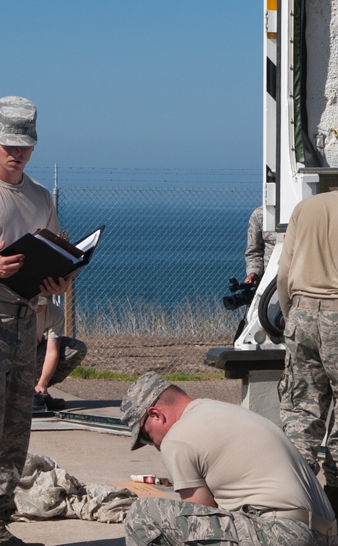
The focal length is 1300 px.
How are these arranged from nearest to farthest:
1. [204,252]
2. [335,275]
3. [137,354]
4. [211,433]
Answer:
1. [211,433]
2. [335,275]
3. [137,354]
4. [204,252]

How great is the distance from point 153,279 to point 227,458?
1481 inches

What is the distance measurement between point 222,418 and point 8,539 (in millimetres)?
1705

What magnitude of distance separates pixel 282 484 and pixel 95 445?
3980 mm

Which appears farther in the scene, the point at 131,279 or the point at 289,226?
the point at 131,279

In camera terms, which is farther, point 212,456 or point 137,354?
point 137,354

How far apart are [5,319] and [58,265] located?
1.06 feet

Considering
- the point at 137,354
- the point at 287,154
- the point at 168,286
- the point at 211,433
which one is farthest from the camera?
the point at 168,286

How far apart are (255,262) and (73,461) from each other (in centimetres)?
330

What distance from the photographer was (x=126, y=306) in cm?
1626

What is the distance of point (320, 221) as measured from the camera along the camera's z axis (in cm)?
591

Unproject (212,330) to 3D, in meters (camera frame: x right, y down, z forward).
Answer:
(0.50, 0.66, 14.96)

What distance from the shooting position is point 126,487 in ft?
21.9

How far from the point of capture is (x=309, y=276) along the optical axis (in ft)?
19.4

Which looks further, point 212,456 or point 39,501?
point 39,501

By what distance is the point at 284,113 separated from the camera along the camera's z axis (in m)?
7.72

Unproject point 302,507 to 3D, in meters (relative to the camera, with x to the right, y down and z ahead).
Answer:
(0.41, 0.72, 4.05)

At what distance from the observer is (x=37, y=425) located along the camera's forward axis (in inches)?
336

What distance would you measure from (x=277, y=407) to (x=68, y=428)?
1729 millimetres

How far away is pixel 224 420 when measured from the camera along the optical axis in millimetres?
4033

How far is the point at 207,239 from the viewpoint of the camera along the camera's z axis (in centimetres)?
7144

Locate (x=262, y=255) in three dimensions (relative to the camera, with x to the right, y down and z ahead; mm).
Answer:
(741, -141, 10230)

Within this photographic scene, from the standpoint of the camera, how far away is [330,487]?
5.84 m
